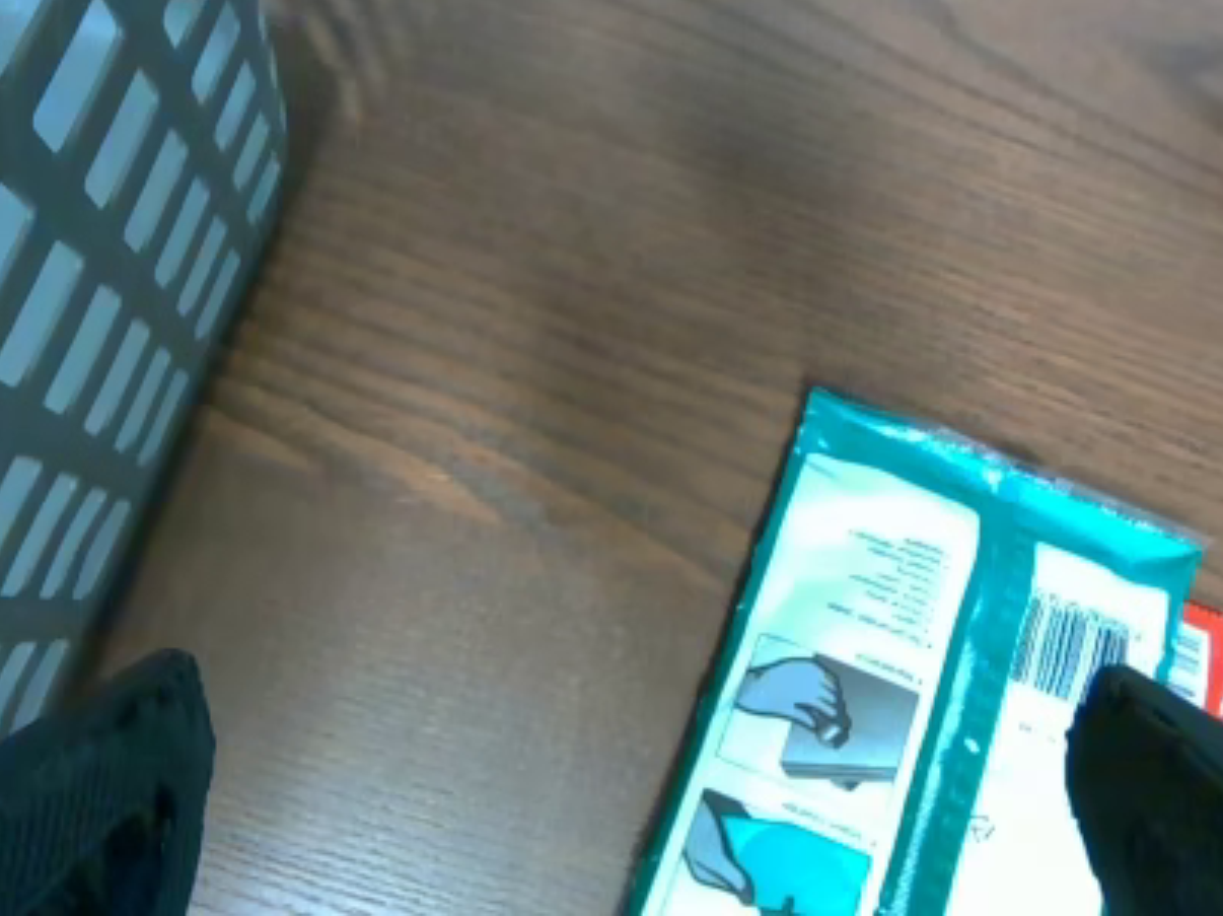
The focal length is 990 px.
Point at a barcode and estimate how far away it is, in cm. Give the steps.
Location: (1069, 637)
Endpoints: (1057, 694), (1085, 607)
Size in the image = √((1085 − 1057)² + (694 − 607)²) = 91 px
Physical size ≈ 2.8 cm
Depth = focal length × physical size / size in the image = 990 × 2.8 / 91 = 30.5 cm
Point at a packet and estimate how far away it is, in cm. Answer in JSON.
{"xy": [962, 579], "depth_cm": 30.8}
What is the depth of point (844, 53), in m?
0.38
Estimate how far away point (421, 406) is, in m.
0.32
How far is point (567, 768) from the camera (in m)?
0.29
